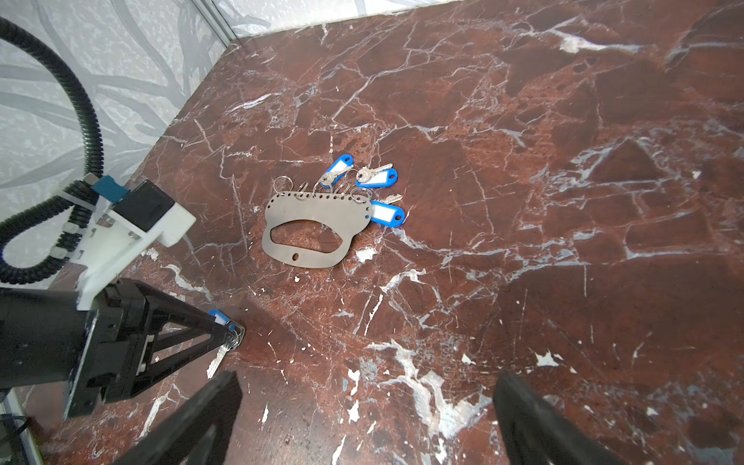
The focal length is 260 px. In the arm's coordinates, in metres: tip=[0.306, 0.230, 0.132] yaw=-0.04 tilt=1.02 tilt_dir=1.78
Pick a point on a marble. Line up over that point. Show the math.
Marble: pixel (554, 121)
Where the gripper would land: (420, 387)
Gap right in the image: about 0.147 m
Gap up in the image: about 0.200 m
Image right, in the arm's axes = (cos(yaw), sin(yaw)) = (cos(-0.04), sin(-0.04)) = (0.999, -0.040)
Image up, in the arm's axes = (-sin(yaw), cos(yaw)) = (0.040, 0.999)
Move = gap right * image right + gap up * image up = 0.147 * (0.999, -0.040) + 0.200 * (0.040, 0.999) = (0.155, 0.194) m
Goal = tip + move = (0.306, 0.230) + (0.155, 0.194) = (0.461, 0.424) m
Distance to move = sqrt(0.155^2 + 0.194^2) = 0.248 m
Already lined up (within 0.02 m)? 0.248 >= 0.02, so no
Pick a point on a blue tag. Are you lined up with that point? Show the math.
Blue tag: pixel (383, 179)
Where the gripper would land: (420, 387)
Gap right in the image: about -0.017 m
Gap up in the image: about 0.184 m
Image right, in the arm's axes = (cos(yaw), sin(yaw)) = (cos(-0.04), sin(-0.04)) = (0.999, -0.040)
Image up, in the arm's axes = (-sin(yaw), cos(yaw)) = (0.040, 0.999)
Move = gap right * image right + gap up * image up = -0.017 * (0.999, -0.040) + 0.184 * (0.040, 0.999) = (-0.010, 0.184) m
Goal = tip + move = (0.306, 0.230) + (-0.010, 0.184) = (0.296, 0.414) m
Distance to move = sqrt((-0.010)^2 + 0.184^2) = 0.184 m
Lined up (within 0.02 m)? 0.184 >= 0.02, so no
